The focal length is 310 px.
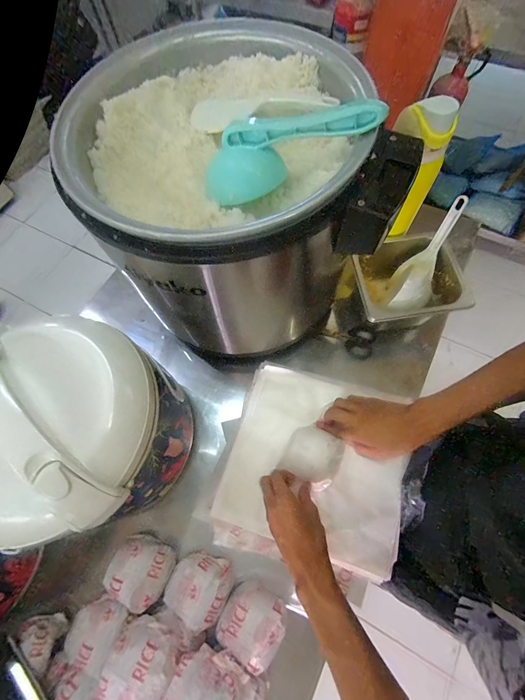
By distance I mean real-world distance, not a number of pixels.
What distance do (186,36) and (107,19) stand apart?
2193 mm

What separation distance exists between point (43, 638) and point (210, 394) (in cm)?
39.1

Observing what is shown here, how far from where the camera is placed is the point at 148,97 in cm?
38.9

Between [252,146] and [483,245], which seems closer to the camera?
[252,146]

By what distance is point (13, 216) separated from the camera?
1.553 meters

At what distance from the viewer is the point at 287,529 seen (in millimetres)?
393

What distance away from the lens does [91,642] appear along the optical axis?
39.2 centimetres

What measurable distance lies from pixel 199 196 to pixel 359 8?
95.7 cm

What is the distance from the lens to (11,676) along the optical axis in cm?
37.4

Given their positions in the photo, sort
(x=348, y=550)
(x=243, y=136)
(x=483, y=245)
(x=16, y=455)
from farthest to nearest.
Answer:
(x=483, y=245), (x=348, y=550), (x=243, y=136), (x=16, y=455)

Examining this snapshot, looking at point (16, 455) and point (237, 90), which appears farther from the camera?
point (237, 90)

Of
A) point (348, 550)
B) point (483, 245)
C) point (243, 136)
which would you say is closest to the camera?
point (243, 136)

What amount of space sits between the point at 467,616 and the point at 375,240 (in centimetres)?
40.8

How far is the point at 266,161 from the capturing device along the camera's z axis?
341mm

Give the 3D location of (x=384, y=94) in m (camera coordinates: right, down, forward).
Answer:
(0.420, -0.879, 1.056)

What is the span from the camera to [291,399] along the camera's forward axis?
0.537 meters

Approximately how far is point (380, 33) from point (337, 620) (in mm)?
1351

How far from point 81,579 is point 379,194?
0.664 meters

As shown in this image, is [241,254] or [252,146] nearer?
[241,254]

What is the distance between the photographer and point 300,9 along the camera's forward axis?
1077 mm

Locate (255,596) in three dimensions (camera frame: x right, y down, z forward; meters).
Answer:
(-0.009, 0.332, 0.412)

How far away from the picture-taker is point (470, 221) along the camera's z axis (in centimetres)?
137.8

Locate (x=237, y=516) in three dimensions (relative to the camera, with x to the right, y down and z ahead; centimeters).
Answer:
(-3.9, 25.9, 47.7)
